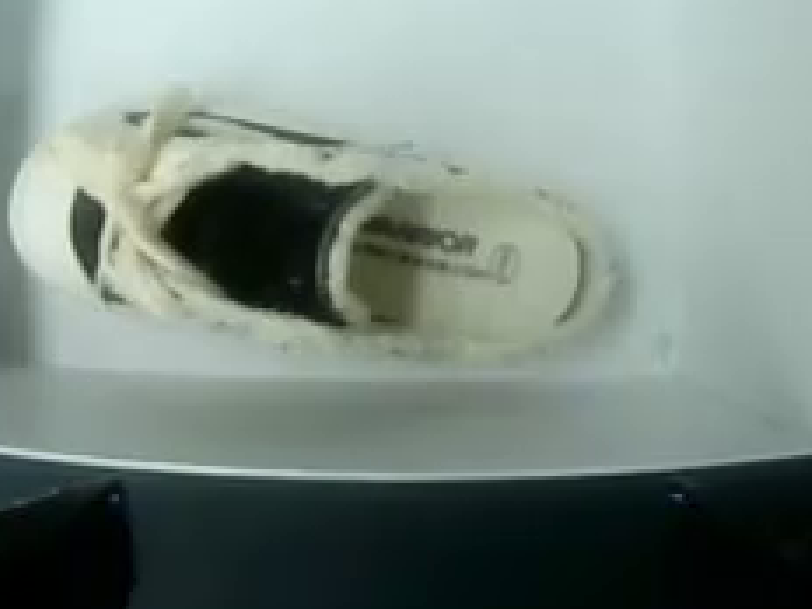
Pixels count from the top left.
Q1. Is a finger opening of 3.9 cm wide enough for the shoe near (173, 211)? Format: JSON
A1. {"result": false}

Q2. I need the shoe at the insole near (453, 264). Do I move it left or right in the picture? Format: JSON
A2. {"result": "right"}

